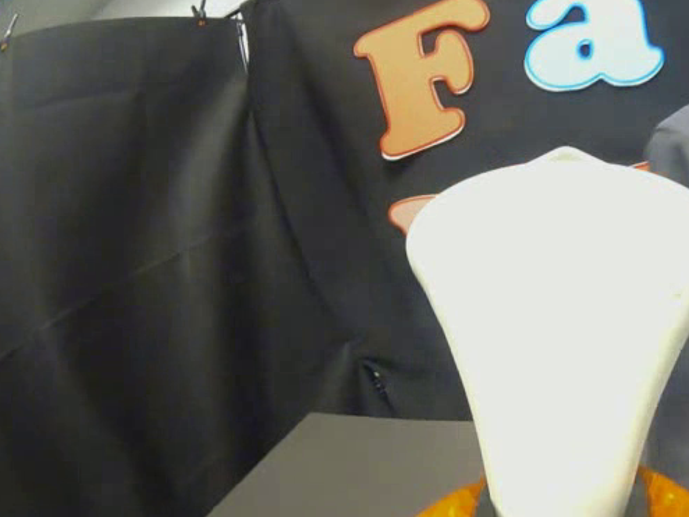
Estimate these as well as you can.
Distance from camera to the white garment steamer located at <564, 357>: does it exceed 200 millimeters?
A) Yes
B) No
B
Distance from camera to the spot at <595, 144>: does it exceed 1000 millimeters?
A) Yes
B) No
B
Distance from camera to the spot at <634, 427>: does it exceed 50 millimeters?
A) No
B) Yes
B
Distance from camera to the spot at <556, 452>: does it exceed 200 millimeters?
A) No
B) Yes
A
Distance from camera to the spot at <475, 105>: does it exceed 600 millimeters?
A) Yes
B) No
A
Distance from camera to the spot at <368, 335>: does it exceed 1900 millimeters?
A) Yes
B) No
B
